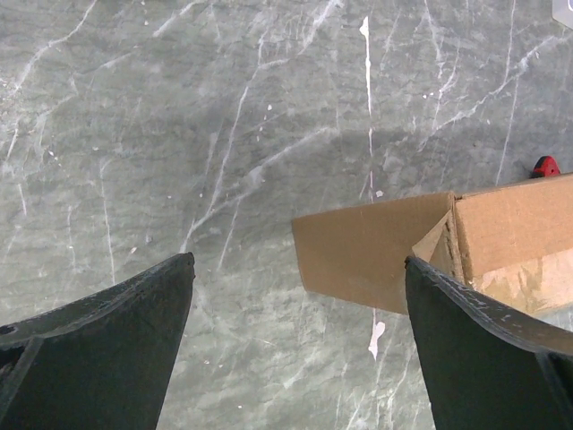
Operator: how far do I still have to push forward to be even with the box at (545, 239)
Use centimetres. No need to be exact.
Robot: Around 3 centimetres.
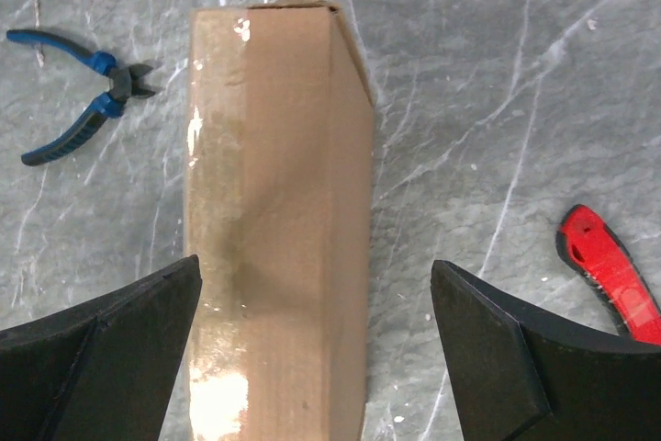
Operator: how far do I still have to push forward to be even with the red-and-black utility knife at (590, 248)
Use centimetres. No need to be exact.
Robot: Around 9 centimetres.
